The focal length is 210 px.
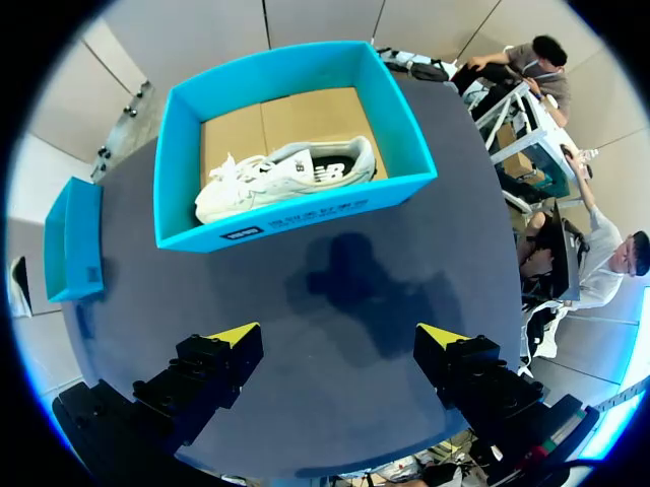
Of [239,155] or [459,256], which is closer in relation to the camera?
[239,155]

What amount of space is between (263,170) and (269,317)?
0.786 ft

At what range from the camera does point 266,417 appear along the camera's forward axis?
330mm

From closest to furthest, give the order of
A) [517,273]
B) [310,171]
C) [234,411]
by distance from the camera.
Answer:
[310,171] → [234,411] → [517,273]

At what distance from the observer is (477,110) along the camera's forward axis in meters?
1.080

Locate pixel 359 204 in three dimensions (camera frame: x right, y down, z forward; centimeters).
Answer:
(2.8, -6.4, 29.9)

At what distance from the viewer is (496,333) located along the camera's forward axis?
1.276ft

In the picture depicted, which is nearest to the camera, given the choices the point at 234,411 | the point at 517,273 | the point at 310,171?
the point at 310,171

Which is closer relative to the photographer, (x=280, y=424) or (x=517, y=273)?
(x=280, y=424)

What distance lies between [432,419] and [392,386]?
18.4cm

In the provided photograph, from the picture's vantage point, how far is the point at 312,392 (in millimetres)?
344

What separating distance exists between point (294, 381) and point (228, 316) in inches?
6.86

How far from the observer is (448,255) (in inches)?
15.10

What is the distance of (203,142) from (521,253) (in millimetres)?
1482

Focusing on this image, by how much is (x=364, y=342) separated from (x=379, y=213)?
0.768ft

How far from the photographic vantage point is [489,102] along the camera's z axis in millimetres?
925

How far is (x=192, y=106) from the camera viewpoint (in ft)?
0.906

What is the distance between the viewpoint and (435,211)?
0.385 m

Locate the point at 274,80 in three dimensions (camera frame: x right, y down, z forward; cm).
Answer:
(-12.5, -32.8, 30.5)

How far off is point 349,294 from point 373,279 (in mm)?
48

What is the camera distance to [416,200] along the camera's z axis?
383mm

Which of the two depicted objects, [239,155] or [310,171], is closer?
[310,171]

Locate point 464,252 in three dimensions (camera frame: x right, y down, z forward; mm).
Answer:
(259, 5, 388)
